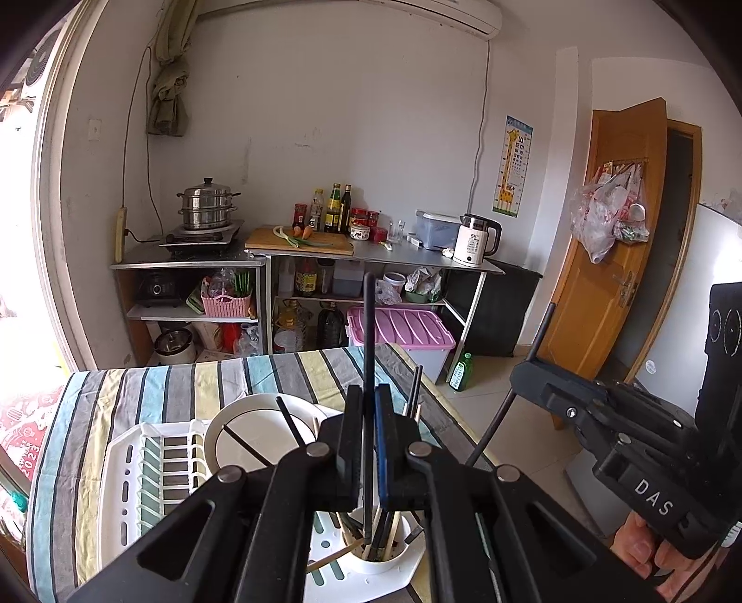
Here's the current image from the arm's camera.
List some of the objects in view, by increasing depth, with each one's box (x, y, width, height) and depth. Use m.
1. white plate: [204, 394, 122, 80]; 0.315 m
2. pink plastic basket: [202, 295, 49, 24]; 1.099 m
3. wooden cutting board: [244, 227, 110, 29]; 1.122 m
4. white electric kettle: [454, 213, 48, 54]; 1.200 m
5. white plastic bag: [233, 325, 27, 32]; 1.338 m
6. giraffe height chart: [493, 116, 40, 101]; 1.394 m
7. pink lidded storage box: [347, 306, 109, 77]; 1.453 m
8. green glass bottle: [449, 353, 24, 38]; 1.524 m
9. white plastic bag: [375, 279, 27, 26]; 1.562 m
10. white plastic bag: [404, 267, 38, 32]; 1.612 m

